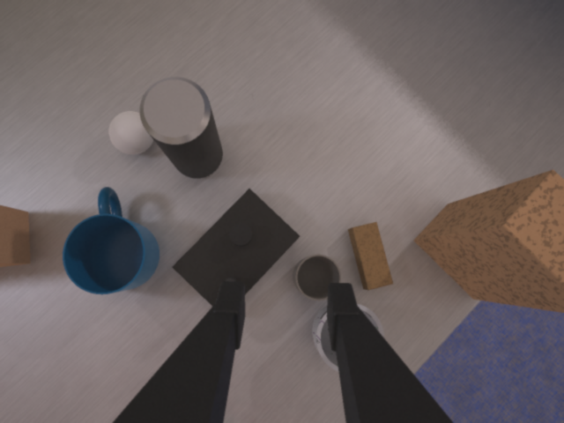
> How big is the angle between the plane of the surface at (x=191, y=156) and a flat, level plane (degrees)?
90
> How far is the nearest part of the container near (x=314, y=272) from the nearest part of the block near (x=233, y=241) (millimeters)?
17
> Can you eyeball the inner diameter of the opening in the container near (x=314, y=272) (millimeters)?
40
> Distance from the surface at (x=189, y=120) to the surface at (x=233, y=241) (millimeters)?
123
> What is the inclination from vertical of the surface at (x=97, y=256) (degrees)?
90
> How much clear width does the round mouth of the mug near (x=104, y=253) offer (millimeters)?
67
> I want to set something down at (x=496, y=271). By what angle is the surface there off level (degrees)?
90
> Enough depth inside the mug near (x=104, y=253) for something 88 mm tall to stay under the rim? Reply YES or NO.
NO
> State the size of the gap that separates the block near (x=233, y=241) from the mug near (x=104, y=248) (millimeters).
20
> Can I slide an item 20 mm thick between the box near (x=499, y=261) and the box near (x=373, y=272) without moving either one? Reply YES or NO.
YES
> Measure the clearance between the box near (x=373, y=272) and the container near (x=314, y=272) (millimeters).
27
